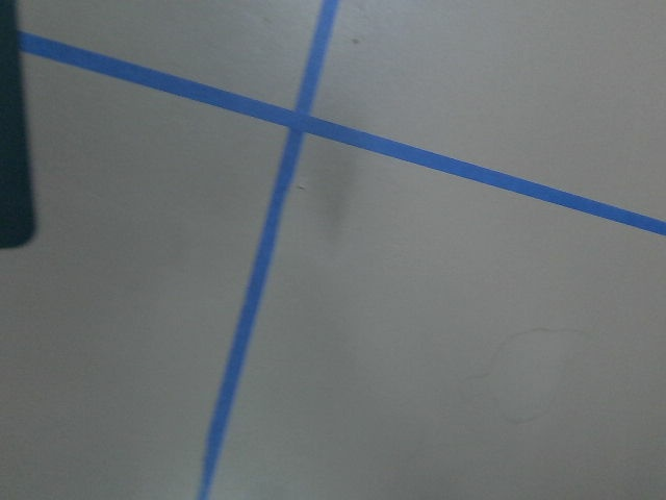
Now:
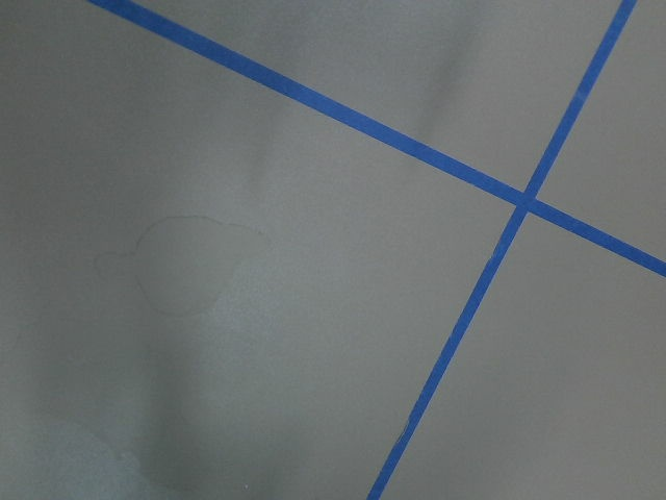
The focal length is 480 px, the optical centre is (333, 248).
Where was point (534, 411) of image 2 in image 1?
out of view
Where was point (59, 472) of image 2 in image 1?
out of view
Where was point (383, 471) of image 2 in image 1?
out of view
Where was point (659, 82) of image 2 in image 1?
out of view
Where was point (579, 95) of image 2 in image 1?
out of view
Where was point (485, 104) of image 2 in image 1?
out of view
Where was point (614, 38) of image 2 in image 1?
out of view
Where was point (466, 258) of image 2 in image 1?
out of view
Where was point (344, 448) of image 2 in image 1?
out of view
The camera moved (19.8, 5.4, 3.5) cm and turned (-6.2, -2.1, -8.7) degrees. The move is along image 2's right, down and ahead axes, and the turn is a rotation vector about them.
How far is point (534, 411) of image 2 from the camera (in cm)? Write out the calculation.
Same point in image 1: out of view, so can't triangulate
Depth ≈ 38.7 cm
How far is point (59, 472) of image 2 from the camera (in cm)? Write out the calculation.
Same point in image 1: out of view, so can't triangulate
Depth ≈ 32.8 cm
